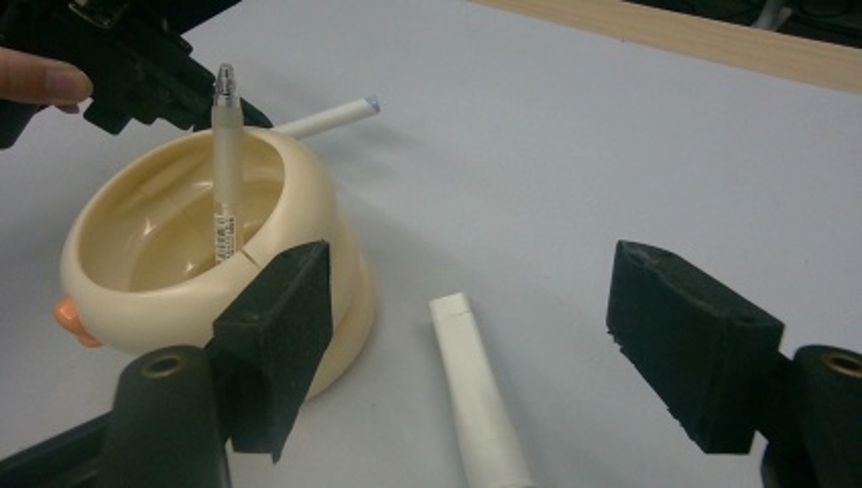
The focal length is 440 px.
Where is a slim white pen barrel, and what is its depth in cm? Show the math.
Location: (493, 454)
Opposite edges: (452, 403), (496, 388)
Span in the image = √((496 − 452)² + (403 − 388)²) = 46 px
Physical span ≈ 1.9 cm
Distance from the camera = focal length × physical span / span in the image = 440 × 1.9 / 46 = 18.2 cm
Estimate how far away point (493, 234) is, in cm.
25.4
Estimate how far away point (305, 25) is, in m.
0.44
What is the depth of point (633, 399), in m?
0.19
